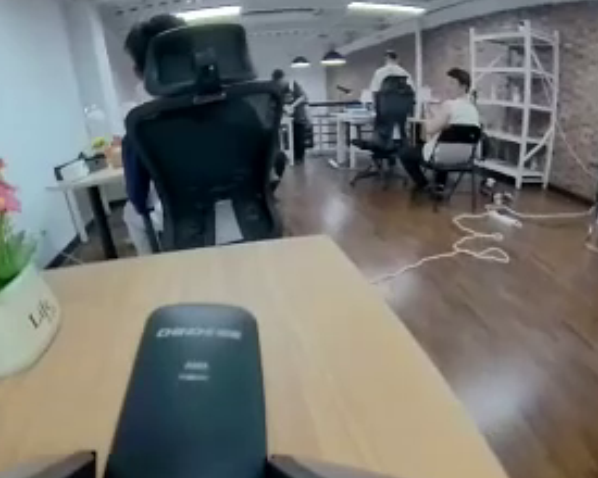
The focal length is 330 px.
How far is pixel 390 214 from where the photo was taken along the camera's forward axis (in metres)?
3.028

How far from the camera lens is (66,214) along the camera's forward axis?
2475mm

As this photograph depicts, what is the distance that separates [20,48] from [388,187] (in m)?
3.754

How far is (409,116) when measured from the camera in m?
3.760

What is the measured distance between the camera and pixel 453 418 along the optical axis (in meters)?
0.209

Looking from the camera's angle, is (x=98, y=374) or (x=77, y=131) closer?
(x=98, y=374)

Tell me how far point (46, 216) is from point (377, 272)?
248.2 cm

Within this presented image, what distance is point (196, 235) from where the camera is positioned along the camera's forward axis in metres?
1.071

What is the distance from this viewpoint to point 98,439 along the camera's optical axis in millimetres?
163

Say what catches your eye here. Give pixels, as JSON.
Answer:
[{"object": "telephone handset", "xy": [185, 435]}]

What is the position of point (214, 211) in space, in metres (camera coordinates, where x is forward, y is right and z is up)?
(1.123, -0.287, 0.099)

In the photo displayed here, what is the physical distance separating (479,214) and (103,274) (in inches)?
129.44

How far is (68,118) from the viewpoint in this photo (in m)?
2.725

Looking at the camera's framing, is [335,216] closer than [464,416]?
No

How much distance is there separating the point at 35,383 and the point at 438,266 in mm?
2237

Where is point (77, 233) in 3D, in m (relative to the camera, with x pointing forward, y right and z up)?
(2.627, -2.055, 0.117)

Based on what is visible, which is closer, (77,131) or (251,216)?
(251,216)

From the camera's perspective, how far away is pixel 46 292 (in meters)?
0.269
